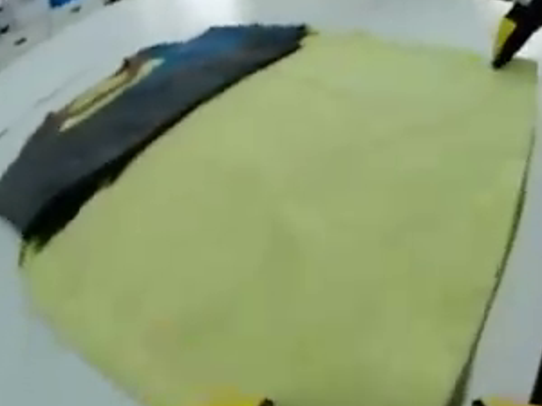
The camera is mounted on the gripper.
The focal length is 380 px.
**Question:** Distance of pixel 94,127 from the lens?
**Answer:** 318 millimeters

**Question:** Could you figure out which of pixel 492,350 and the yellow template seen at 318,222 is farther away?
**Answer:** The yellow template seen at 318,222

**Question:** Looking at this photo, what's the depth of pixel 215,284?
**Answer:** 168 millimeters

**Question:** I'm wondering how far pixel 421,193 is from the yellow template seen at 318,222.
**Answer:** 55 millimeters

